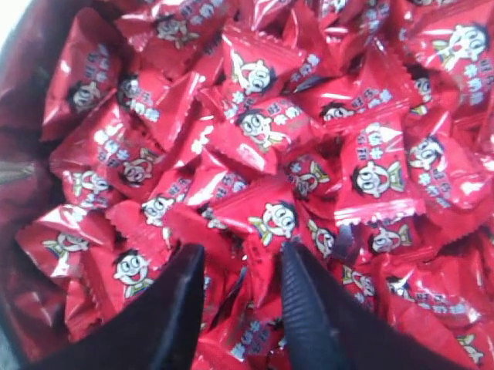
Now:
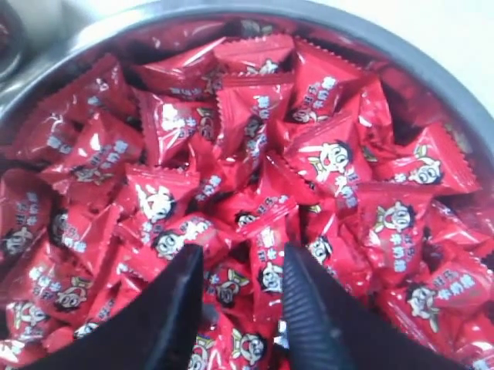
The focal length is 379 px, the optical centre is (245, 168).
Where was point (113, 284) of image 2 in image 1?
[186, 162]
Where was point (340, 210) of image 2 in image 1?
[460, 106]
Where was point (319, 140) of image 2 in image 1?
[451, 21]
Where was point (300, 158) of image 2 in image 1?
[422, 41]
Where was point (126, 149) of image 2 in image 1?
[222, 3]
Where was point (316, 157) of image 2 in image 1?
[444, 41]
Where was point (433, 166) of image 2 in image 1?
out of view
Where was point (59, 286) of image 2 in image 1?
[127, 155]
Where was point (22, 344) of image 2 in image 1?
[85, 212]
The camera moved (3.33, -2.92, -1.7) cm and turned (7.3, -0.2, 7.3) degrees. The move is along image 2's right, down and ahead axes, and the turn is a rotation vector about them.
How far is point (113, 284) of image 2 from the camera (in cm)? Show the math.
Match in image 1: (186, 162)
Lens distortion: small
Corrected for the turn = (186, 162) rotated by (-7.3, 0.2, -7.3) degrees = (190, 218)
Parallax in x = 190 - 113 = 77 px
Pixels from centre = 190 - 245 = -55 px
Depth = (focal length · move right - pixels from centre · move ahead) / parallax = (379 · 3.33 - (-55) · (-1.7)) / 77 = (1262.07 - 93.5) / 77 = 1168.57 / 77 = 15.2 cm
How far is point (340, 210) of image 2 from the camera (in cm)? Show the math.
Match in image 1: (460, 106)
Lens distortion: small
Corrected for the turn = (460, 106) rotated by (-7.3, 0.2, -7.3) degrees = (452, 128)
Parallax in x = 452 - 340 = 112 px
Pixels from centre = 452 - 245 = 207 px
Depth = (focal length · move right - pixels from centre · move ahead) / parallax = (379 · 3.33 - 207 · (-1.7)) / 112 = (1262.07 - (-351.9)) / 112 = 1613.97 / 112 = 14.4 cm
